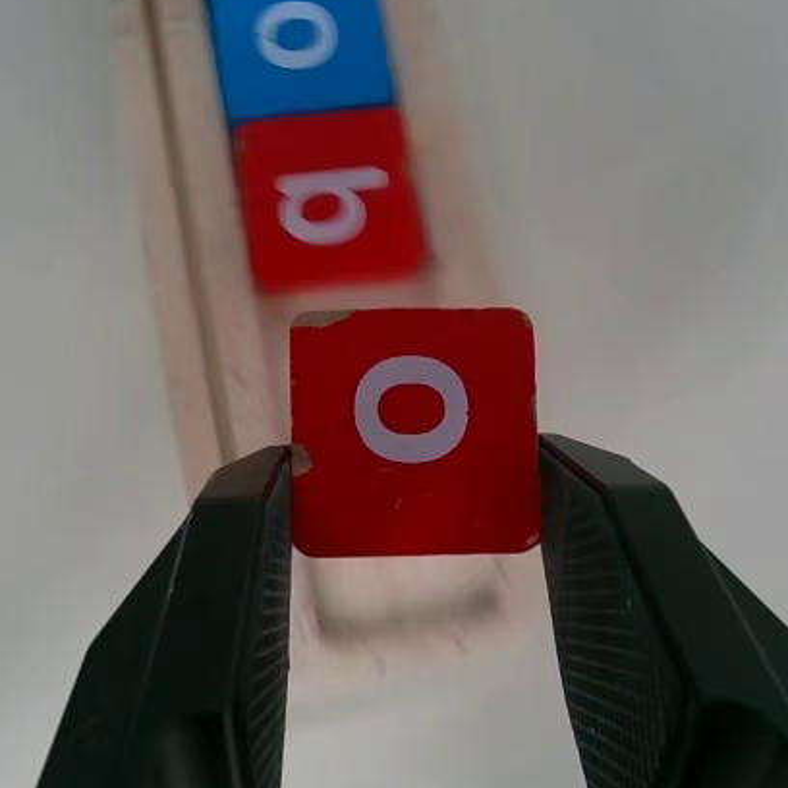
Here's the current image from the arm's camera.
Q1. Could you tell me whether the red block at pixel column 414, row 402 would fit into a gap 4.5 cm wide? Return a boolean.
A1. True

Q2. what depth is the blue block at pixel column 298, row 18 at
I need it in centimeters. No need to be exact. Answer in a sentence.
A2. The blue block at pixel column 298, row 18 is at a depth of 14 cm.

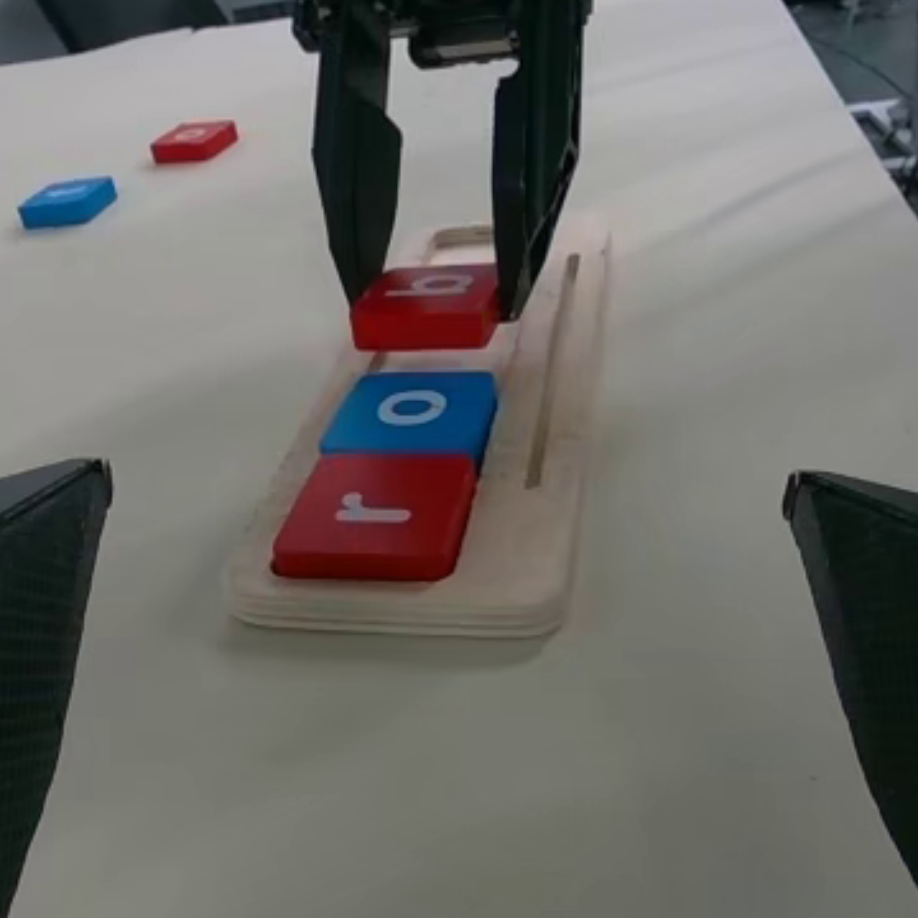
Q3. Could you tell me whether the blue block at pixel column 393, row 414 would fit into a gap 5 cm wide? Return a boolean.
A3. True

Q4. what depth is the red block at pixel column 371, row 516 at
I need it in centimeters. No need to be exact. Answer in a sentence.
A4. The red block at pixel column 371, row 516 is at a depth of 17 cm.

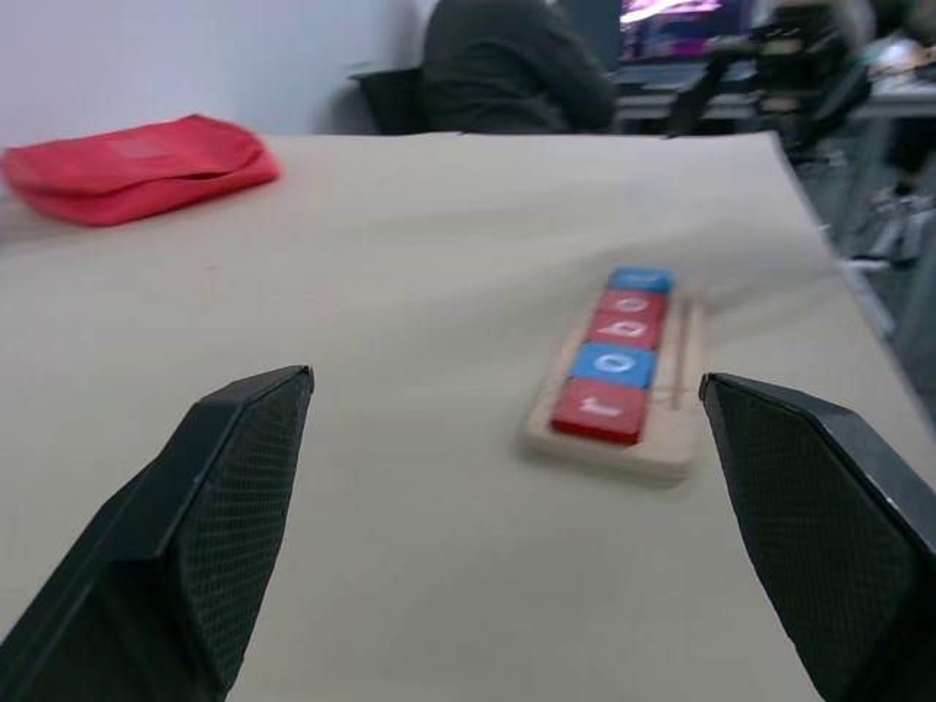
Q5. what depth is the red block at pixel column 593, row 410 at
I need it in centimeters. No need to be exact. Answer in a sentence.
A5. The red block at pixel column 593, row 410 is at a depth of 20 cm.

